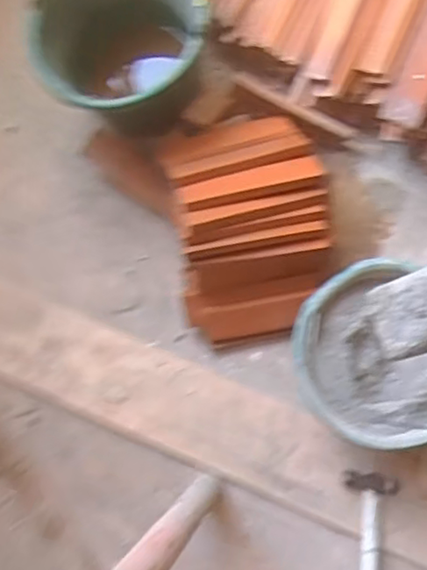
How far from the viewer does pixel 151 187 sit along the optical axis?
1.147 metres

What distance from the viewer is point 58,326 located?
44.53 inches

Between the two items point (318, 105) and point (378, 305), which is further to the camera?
point (318, 105)

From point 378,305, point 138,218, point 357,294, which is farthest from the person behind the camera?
point 138,218

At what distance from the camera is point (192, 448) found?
106.5 cm

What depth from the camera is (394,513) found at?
3.340 feet

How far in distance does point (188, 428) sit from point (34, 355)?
0.984ft

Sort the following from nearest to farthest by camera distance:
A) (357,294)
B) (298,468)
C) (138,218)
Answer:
(357,294), (298,468), (138,218)

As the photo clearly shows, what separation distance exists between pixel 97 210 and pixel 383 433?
638mm

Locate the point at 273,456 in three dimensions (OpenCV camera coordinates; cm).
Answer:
(10.1, 28.6, 106.1)

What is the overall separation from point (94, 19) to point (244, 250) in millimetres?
489

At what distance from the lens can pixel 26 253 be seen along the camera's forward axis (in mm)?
1130

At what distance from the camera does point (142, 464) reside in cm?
107.0

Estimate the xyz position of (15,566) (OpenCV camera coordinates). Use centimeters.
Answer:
(-31.7, 45.1, 105.1)

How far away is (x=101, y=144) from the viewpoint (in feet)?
3.694

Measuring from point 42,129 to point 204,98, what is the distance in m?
0.314

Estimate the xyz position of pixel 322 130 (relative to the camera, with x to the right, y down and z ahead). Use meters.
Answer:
(0.193, -0.275, 1.094)

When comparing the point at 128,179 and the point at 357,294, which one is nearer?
the point at 357,294

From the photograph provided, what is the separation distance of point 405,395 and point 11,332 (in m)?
0.672

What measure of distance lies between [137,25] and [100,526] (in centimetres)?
87.1

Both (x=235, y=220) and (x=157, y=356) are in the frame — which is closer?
(x=235, y=220)

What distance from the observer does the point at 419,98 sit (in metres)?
0.978

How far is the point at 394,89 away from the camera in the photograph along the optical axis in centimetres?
100.4
